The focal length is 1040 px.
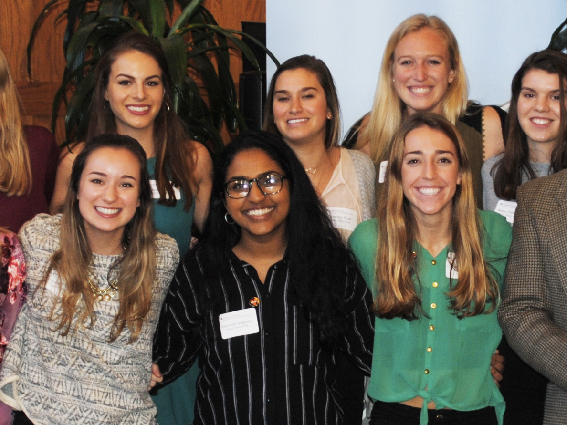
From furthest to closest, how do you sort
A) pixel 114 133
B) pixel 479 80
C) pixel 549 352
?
pixel 479 80 > pixel 114 133 > pixel 549 352

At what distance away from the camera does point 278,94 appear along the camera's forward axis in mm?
3218

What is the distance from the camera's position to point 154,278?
270cm

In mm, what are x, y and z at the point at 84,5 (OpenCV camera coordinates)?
(-812, -843, 4166)

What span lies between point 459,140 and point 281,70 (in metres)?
0.73

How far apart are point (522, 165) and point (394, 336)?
2.52 feet

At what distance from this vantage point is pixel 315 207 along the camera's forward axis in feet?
9.00

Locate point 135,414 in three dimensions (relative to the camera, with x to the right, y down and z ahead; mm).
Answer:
(-370, 503, 2594)

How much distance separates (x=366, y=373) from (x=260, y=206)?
0.52 m

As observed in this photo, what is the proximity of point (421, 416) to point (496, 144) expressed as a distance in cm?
116

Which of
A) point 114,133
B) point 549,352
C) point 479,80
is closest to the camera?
point 549,352

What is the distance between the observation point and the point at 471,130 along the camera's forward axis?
341 centimetres

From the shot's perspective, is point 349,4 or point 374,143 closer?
point 374,143

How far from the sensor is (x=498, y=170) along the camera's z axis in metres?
3.18

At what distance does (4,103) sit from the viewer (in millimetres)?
3121

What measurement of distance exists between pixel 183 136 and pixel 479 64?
1.62 metres

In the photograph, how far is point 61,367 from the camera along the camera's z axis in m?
2.58

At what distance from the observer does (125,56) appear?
3.14 meters

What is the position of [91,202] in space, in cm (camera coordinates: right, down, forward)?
(-49, -3, 264)

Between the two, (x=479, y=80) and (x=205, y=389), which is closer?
(x=205, y=389)

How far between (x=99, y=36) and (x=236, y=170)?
4.80ft

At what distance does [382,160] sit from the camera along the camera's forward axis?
11.1 ft

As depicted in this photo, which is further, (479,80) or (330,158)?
(479,80)
